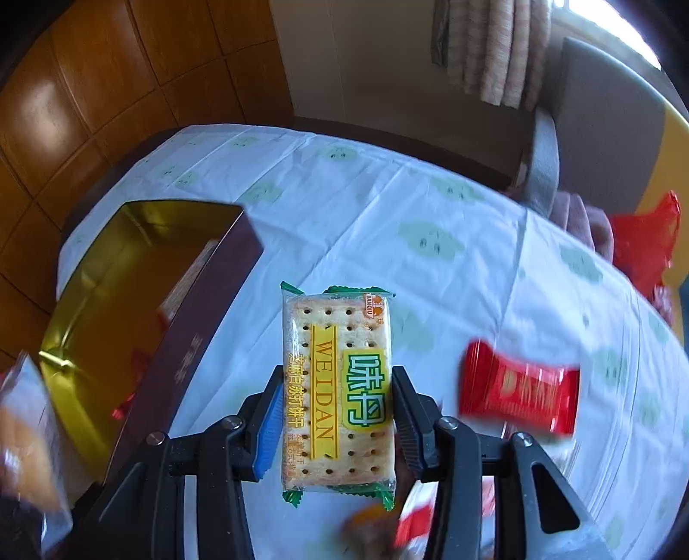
- Distance of pixel <361, 155> relative to the red packet at pixel <517, 392> in cm?
= 33.6
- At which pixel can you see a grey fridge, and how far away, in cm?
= Not in this picture.
- From where this photo was taken, how far away is pixel <394, 518> in cm?
= 11.7
- Locate the soda cracker packet with one point.
= <338, 388>
- Say the depth of pixel <449, 154>. Measure in cm.
= 108.4
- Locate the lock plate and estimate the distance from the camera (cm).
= Not in view.
- Find the table. Give the pixel, then the depth in cm.
= <345, 207>, 27.7 centimeters
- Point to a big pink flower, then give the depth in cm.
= No big pink flower visible.
